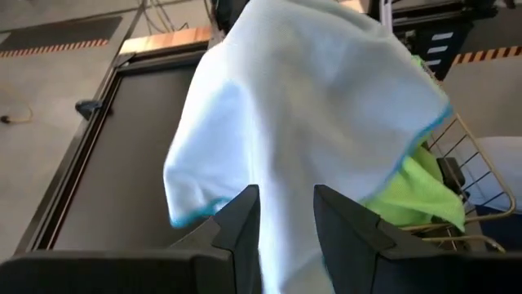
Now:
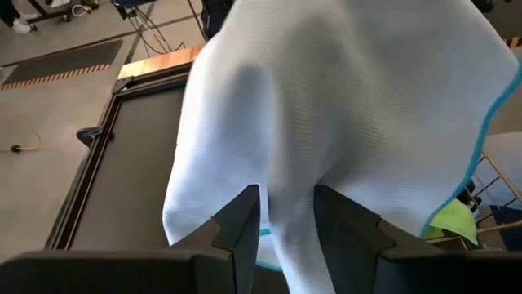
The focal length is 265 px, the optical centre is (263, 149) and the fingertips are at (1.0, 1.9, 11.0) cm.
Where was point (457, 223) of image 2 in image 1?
[448, 210]
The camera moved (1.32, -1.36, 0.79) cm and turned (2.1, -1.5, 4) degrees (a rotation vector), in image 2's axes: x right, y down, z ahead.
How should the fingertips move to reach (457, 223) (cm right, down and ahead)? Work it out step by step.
Same point in image 1: (448, 210)
Lens distortion: small
Without the rotation = (448, 210) rotated by (-2.1, 1.5, -4) degrees = (464, 208)
Parallax in y = 208 - 223 = -15 px
Pixels from centre = 208 - 149 = 59 px
Depth = (focal length × move down - pixels from centre × move ahead) / parallax = (265 × (-1.36) - 59 × 0.79) / (-15) = (-360.4 - 46.61) / (-15) = -407.01 / (-15) = 27.1 cm
Right of the camera ≈ 20.2 cm
Down from the camera ≈ 7.6 cm
Offset = (right, down, depth) - fingertips = (20.2, 7.6, 27.1) - (1.0, 1.9, 11.0) = (19.2, 5.7, 16.1) cm
Between the fingers? no
